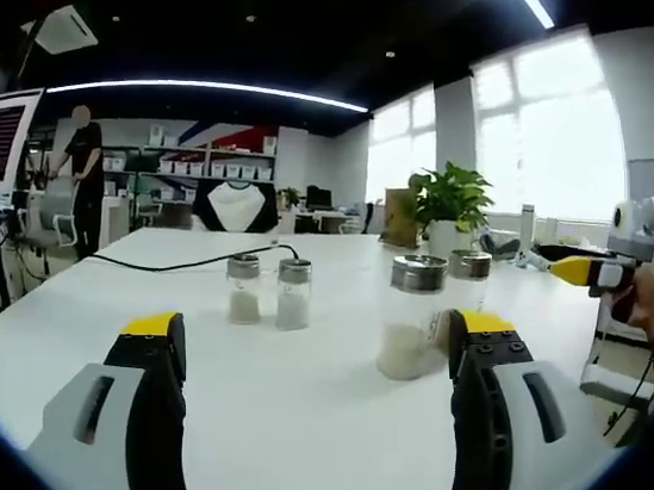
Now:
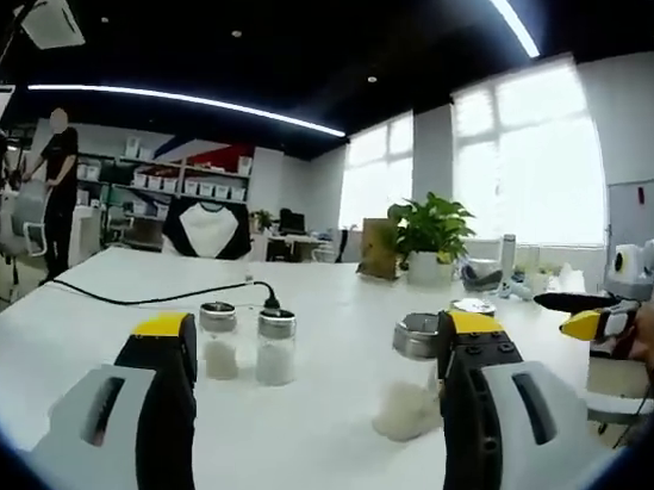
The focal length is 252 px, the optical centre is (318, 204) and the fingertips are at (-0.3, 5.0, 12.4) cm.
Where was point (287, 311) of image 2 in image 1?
[304, 260]
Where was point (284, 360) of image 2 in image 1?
[301, 309]
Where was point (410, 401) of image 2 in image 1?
[407, 340]
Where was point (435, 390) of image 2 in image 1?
[430, 331]
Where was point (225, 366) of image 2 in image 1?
[248, 313]
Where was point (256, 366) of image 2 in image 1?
[276, 314]
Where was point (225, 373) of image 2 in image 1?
[248, 318]
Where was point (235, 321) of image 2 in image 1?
[258, 270]
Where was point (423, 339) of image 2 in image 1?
[418, 271]
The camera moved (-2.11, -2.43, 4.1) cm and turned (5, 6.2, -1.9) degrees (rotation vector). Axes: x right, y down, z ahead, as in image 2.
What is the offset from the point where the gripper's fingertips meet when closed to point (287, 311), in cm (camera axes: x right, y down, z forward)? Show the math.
Match in image 1: (304, 260)
Lens distortion: too large to triangulate
Depth by eye ≈ 28.1 cm
Right of the camera ≈ -3.8 cm
Down from the camera ≈ 12.8 cm
Offset = (right, down, depth) - fingertips = (-3.8, 12.8, 28.1) - (-0.3, 5.0, 12.4) = (-3.5, 7.8, 15.7) cm
Between the fingers? no
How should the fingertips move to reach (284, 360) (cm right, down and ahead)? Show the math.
Match in image 1: (301, 309)
Lens distortion: too large to triangulate
Depth by eye ≈ 24.6 cm
Right of the camera ≈ -4.0 cm
Down from the camera ≈ 17.8 cm
Offset = (right, down, depth) - fingertips = (-4.0, 17.8, 24.6) - (-0.3, 5.0, 12.4) = (-3.7, 12.8, 12.2) cm
Between the fingers? no
